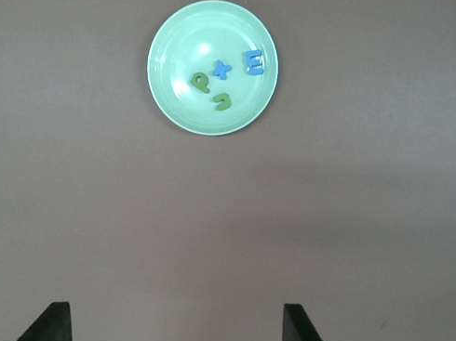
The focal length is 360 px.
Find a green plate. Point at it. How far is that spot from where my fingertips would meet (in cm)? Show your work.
Where the fingertips would meet: pixel (176, 324), depth ≈ 16.4 cm
Green plate: pixel (211, 65), depth ≈ 56.8 cm
Ahead = object depth − fingertip depth = 56.8 − 16.4 = 40.4 cm
Right of the fingertips ≈ 3.0 cm
Down from the fingertips ≈ -25.6 cm
Total distance = √(ahead² + right² + down²) = √(40.4² + 3.0² + (-25.6)²) = 47.9 cm
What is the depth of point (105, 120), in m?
0.590
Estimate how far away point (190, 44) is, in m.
0.562
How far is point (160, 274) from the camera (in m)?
0.633
